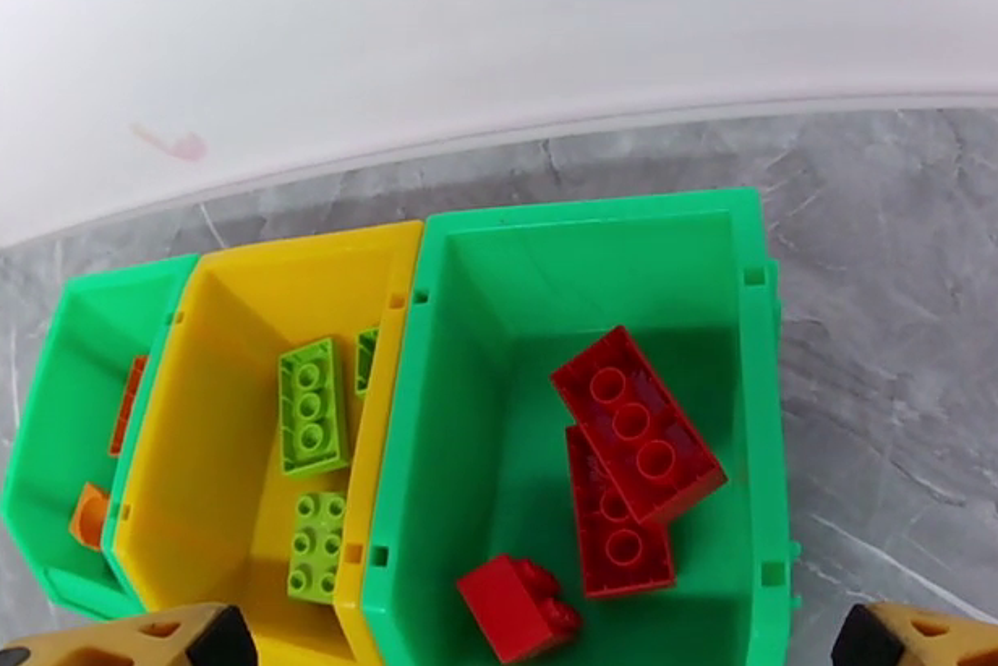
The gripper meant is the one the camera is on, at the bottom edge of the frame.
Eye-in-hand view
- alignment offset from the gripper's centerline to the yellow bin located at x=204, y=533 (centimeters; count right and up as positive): [-14.8, -11.9]
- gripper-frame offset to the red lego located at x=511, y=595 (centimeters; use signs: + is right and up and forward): [-1.1, -8.5, 8.1]
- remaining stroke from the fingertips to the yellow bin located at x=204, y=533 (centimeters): 13.0
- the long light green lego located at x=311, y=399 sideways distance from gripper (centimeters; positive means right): -10.9
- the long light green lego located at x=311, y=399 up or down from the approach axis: down
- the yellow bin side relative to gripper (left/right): left
